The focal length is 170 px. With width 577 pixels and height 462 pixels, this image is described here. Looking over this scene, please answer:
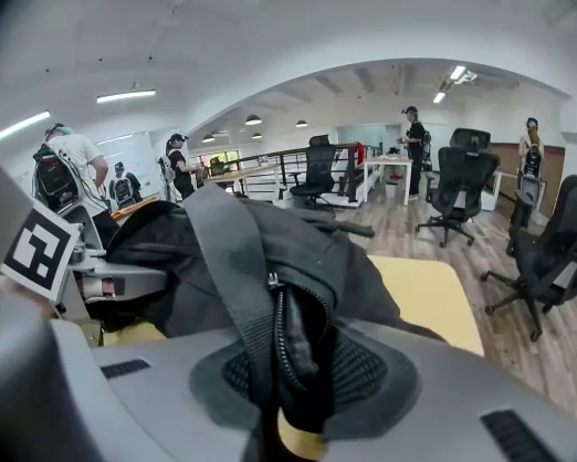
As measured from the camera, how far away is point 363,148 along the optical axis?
257.7cm

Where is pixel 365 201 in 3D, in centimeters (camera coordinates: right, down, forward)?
(142.0, -55.3, 287.4)

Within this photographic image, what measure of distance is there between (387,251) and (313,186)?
1.374 meters

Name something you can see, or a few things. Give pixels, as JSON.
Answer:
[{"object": "backpack", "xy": [161, 247]}]

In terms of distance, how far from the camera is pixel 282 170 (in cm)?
313.3

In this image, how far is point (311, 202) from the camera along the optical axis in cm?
261.0

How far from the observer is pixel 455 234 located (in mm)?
1477

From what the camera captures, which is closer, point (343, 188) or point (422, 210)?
point (422, 210)

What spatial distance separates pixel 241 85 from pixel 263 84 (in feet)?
1.974

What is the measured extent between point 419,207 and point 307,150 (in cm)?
212.7

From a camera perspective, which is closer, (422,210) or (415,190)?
(422,210)

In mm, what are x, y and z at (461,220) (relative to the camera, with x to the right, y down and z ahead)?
(1703, -113, 1150)

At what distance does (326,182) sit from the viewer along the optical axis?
2261mm

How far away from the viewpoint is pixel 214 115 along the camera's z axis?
3.487 metres

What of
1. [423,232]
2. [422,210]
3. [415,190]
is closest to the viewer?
[423,232]

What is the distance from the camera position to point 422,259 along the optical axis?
4.226 ft

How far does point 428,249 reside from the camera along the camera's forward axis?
139.1 centimetres

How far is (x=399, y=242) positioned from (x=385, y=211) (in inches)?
37.91
